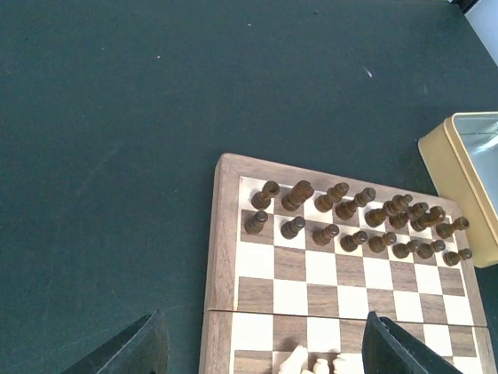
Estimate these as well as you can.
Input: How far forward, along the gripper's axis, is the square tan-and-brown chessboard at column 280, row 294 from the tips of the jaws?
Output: Around 16 centimetres
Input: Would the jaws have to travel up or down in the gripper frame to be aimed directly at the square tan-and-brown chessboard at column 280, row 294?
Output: Down
